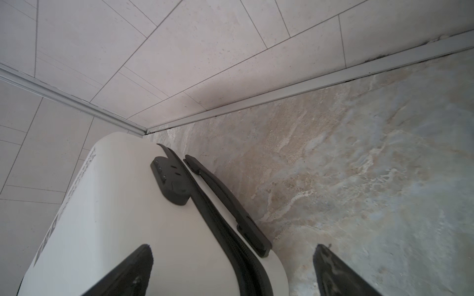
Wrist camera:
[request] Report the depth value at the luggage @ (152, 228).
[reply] 147 millimeters, roughly.
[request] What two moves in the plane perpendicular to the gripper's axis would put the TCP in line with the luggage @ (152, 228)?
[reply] Shift 66 millimeters to the left and 30 millimeters down.
